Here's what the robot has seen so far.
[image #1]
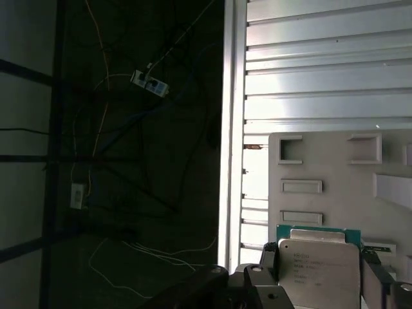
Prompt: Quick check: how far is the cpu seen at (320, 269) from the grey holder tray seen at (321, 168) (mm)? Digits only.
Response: 255

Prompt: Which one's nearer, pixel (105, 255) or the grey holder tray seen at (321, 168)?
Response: grey holder tray seen at (321, 168)

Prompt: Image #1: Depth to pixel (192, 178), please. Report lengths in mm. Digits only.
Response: 1203

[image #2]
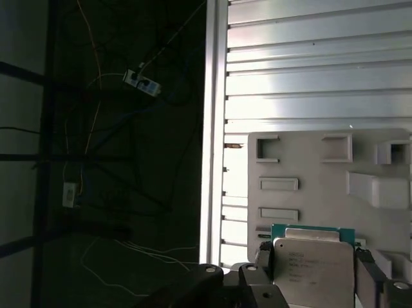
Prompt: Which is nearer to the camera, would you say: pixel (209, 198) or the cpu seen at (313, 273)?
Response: cpu seen at (313, 273)

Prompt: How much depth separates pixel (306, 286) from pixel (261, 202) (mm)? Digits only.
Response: 249

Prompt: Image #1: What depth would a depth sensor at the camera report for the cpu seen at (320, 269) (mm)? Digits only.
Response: 133

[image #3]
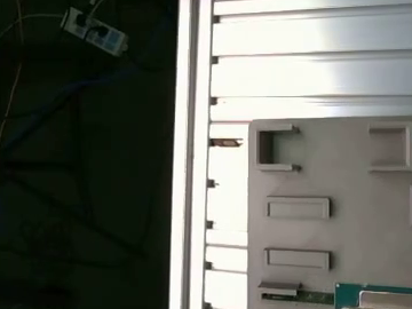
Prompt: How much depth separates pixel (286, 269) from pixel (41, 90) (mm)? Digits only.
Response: 980

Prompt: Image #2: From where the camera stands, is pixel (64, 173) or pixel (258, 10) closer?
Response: pixel (258, 10)

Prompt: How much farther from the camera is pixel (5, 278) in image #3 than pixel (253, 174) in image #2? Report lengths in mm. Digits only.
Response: 993

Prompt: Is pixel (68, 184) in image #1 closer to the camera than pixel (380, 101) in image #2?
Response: no

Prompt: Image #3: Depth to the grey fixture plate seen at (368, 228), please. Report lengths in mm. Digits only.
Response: 375

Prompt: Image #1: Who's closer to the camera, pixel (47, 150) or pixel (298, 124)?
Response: pixel (298, 124)

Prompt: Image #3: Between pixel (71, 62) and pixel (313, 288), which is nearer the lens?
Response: pixel (313, 288)

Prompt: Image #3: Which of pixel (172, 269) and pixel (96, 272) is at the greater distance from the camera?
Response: pixel (96, 272)

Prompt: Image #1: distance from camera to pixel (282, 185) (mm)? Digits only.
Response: 370

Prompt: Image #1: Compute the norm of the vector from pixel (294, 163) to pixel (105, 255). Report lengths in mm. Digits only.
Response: 1284

